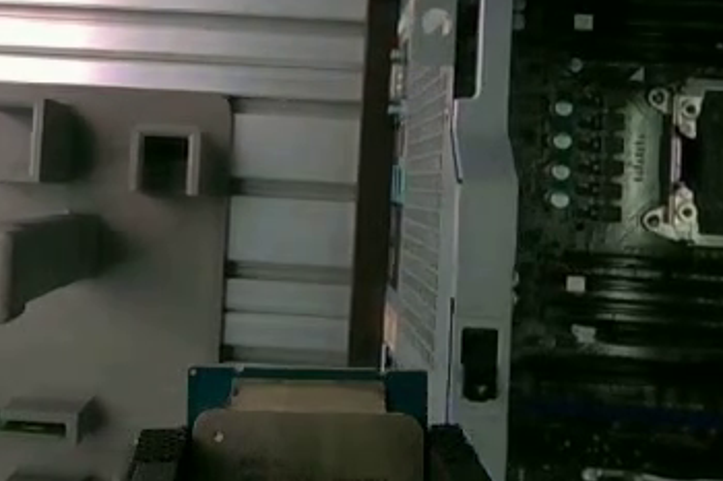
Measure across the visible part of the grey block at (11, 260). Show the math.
True size ≈ 2.9 cm
Edges: (8, 226), (16, 316)
Size in pixels = sqrt((16 - 8)^2 + (316 - 226)^2) = 90 px
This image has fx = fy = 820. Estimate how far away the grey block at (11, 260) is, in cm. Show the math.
Distance = focal length * true size / size in pixels = 820 * 2.9 / 90 = 26.4 cm
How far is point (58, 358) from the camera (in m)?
0.390
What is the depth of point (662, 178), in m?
0.367
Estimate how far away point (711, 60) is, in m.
0.368
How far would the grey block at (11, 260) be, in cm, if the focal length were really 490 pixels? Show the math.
Distance = focal length * true size / size in pixels = 490 * 2.9 / 90 = 15.8 cm
